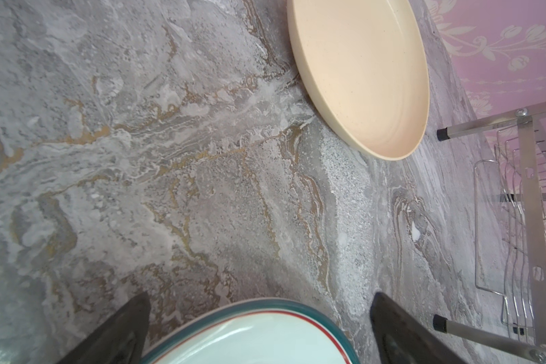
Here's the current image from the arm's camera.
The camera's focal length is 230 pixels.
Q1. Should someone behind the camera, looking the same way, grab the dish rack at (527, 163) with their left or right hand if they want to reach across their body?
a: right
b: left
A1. b

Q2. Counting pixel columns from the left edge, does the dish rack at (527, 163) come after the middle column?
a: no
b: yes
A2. b

